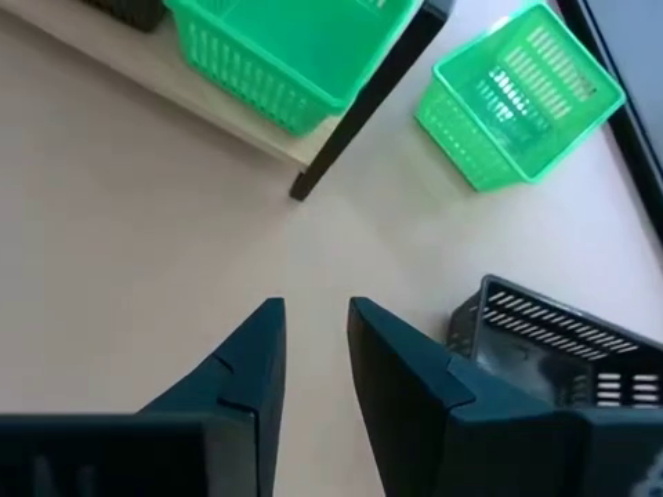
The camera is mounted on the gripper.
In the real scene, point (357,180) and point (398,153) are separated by 5 centimetres, point to point.
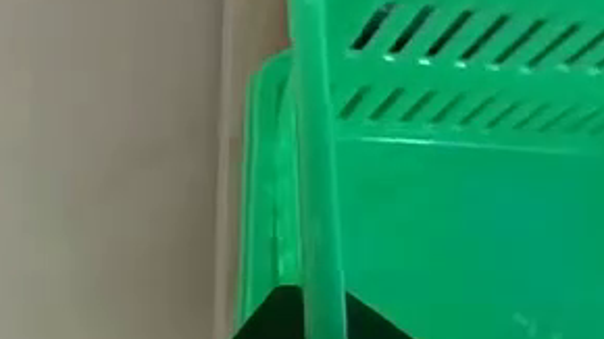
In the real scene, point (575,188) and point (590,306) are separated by 3 centimetres, point to point.
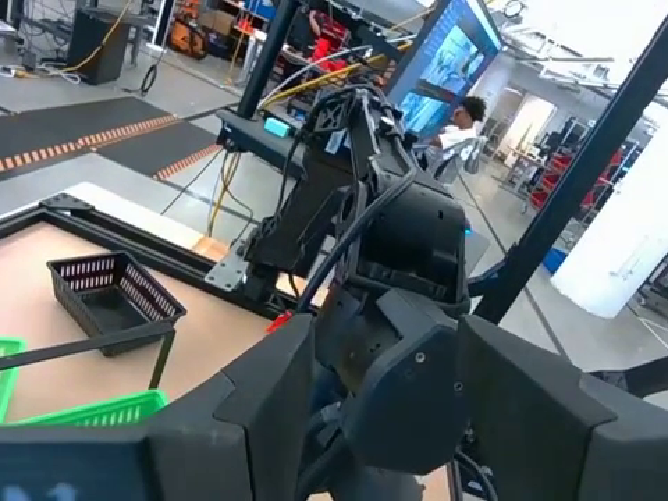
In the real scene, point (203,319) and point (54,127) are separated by 303 centimetres, point to point.
